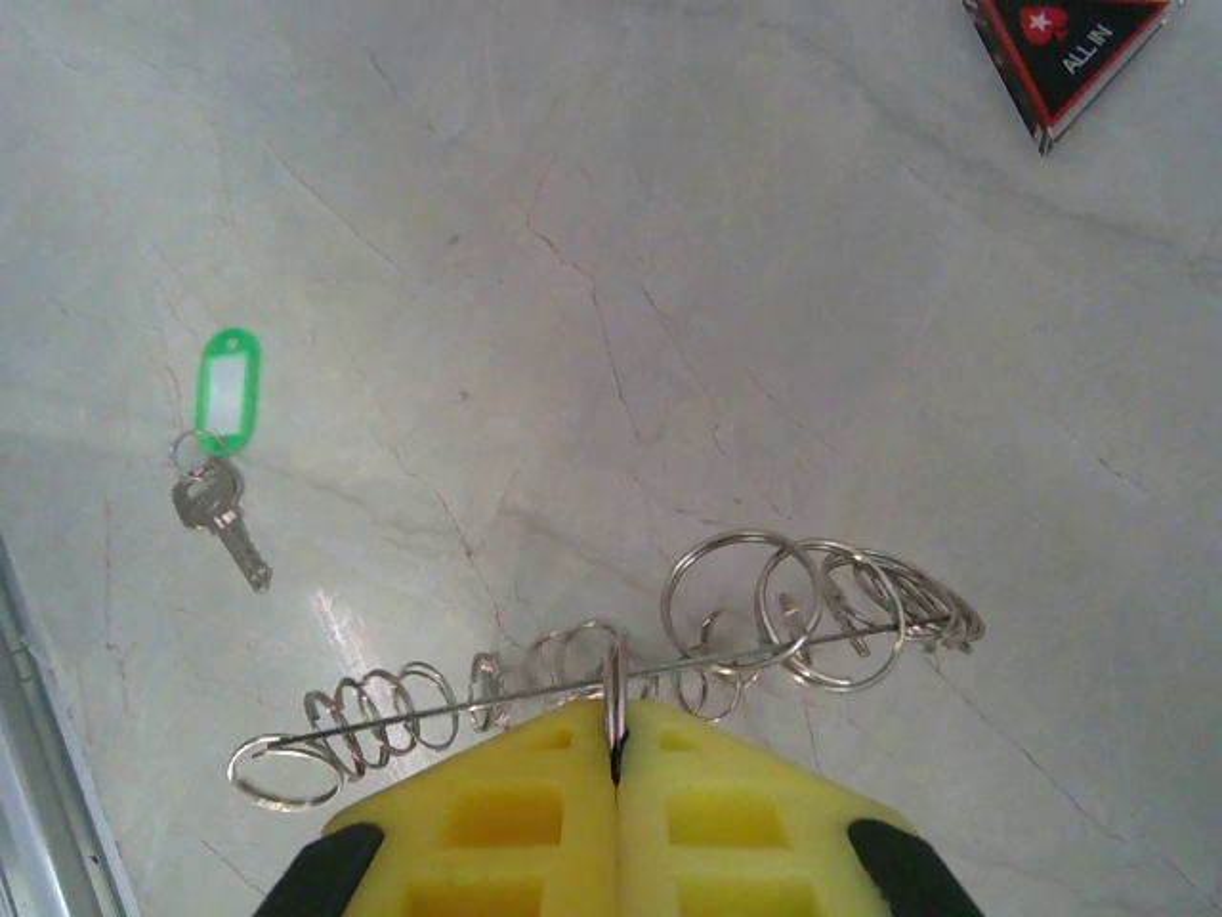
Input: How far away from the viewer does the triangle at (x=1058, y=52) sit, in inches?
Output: 9.7 in
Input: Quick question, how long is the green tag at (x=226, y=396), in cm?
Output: 4.7 cm
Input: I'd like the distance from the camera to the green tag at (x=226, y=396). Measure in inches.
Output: 10.8 in
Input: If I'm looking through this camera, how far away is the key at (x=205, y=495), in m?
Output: 0.266 m
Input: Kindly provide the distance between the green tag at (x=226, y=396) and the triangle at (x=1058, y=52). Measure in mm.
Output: 311 mm
